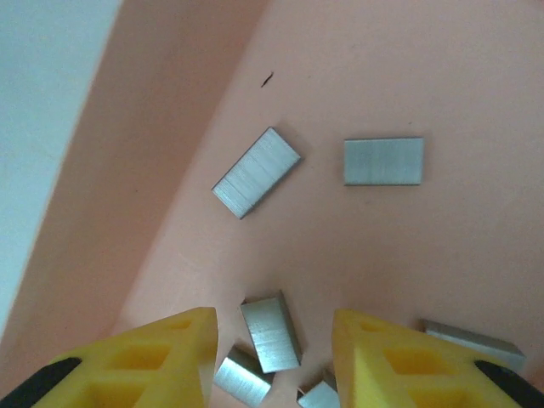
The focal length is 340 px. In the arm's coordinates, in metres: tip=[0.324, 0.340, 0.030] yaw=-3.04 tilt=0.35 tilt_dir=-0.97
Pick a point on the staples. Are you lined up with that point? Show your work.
Staples: pixel (265, 327)
Spot straight below the gripper: (279, 311)
Error right in the picture ~ -0.004 m
Error up in the picture ~ -0.007 m
Picture right, in the arm's axes = (cos(yaw), sin(yaw)) = (cos(-3.04), sin(-3.04)) = (-0.995, -0.101)
Picture up, in the arm's axes = (-sin(yaw), cos(yaw)) = (0.101, -0.995)
Move = error right * picture right + error up * picture up = -0.004 * (-0.995, -0.101) + (-0.007) * (0.101, -0.995) = (0.003, 0.007) m
Target = tip + move = (0.324, 0.340) + (0.003, 0.007) = (0.327, 0.347) m
Distance to move = sqrt(0.003**2 + 0.007**2) = 0.008 m
Lined up (within 0.02 m)? 0.008 < 0.02, so yes
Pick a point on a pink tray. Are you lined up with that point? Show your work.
Pink tray: pixel (161, 144)
Spot straight below the gripper: (279, 311)
Error right in the picture ~ -0.028 m
Error up in the picture ~ 0.049 m
Picture right, in the arm's axes = (cos(yaw), sin(yaw)) = (cos(-3.04), sin(-3.04)) = (-0.995, -0.101)
Picture up, in the arm's axes = (-sin(yaw), cos(yaw)) = (0.101, -0.995)
Move = error right * picture right + error up * picture up = -0.028 * (-0.995, -0.101) + 0.049 * (0.101, -0.995) = (0.033, -0.046) m
Target = tip + move = (0.324, 0.340) + (0.033, -0.046) = (0.357, 0.294) m
Distance to move = sqrt(0.033**2 + (-0.046)**2) = 0.057 m
Lined up (within 0.02 m)? 0.057 >= 0.02, so no
